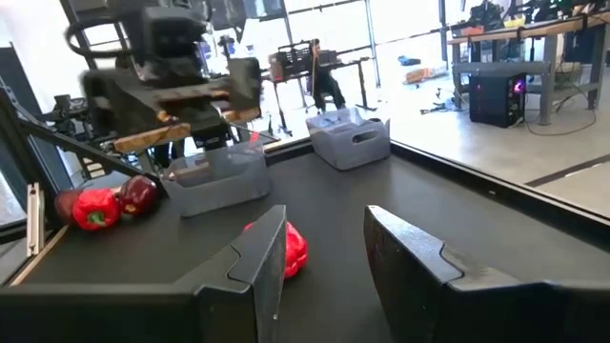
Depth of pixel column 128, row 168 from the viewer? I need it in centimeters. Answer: About 69.0 centimeters from the camera.
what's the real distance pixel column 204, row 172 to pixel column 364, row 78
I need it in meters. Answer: About 3.558 meters, straight-line.
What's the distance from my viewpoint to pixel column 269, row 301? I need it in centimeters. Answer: 7.5 centimeters, roughly.
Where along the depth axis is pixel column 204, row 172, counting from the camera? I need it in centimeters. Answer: 63.8 centimeters or so.
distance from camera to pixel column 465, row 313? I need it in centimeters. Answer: Roughly 5.3 centimeters from the viewpoint.
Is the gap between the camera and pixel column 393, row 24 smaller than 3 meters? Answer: No.
